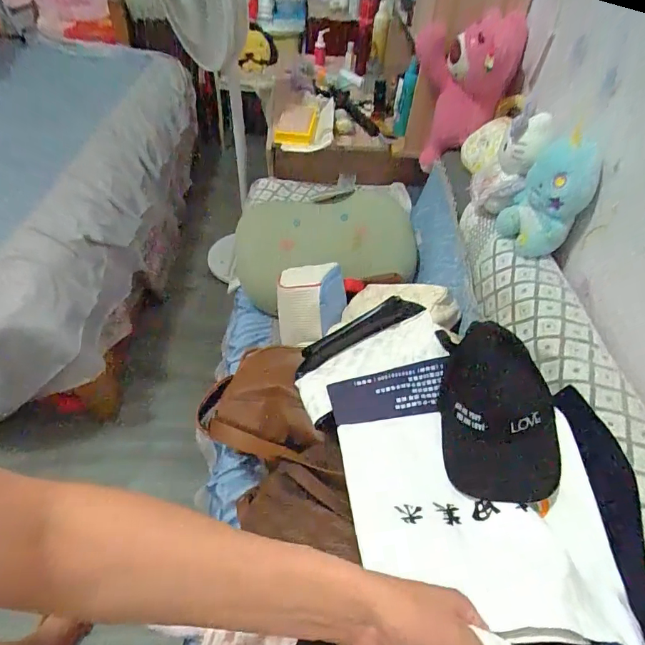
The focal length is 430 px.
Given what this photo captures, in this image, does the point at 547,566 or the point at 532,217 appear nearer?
the point at 547,566

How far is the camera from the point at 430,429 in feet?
2.11

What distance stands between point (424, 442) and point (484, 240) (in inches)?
19.68

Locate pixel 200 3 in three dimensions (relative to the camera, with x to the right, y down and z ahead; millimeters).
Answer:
(-311, -813, 1094)

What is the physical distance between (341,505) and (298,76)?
1725 mm

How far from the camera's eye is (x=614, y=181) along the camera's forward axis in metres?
0.75

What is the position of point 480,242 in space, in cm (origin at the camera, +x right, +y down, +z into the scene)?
(34.6, -17.6, 94.1)

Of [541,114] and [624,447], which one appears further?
[541,114]

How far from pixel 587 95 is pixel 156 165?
1378 mm

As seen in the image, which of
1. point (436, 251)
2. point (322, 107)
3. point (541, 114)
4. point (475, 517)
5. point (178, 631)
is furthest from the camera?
point (322, 107)

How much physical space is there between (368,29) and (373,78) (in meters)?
0.34

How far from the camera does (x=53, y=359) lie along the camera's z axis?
1.00 meters

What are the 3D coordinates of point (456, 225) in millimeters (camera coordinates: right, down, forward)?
(335, -240, 1069)

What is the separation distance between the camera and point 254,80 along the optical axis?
2275 millimetres

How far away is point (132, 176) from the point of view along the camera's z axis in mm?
1352

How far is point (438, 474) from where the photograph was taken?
1.920ft

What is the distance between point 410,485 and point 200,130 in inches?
62.55

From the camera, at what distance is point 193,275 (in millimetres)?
1706

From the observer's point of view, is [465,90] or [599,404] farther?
[465,90]

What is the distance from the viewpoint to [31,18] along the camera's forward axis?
6.733ft

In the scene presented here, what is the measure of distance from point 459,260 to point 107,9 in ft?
7.09

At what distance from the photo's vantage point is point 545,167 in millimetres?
785

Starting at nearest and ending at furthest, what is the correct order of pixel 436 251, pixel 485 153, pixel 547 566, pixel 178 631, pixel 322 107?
pixel 547 566
pixel 178 631
pixel 485 153
pixel 436 251
pixel 322 107
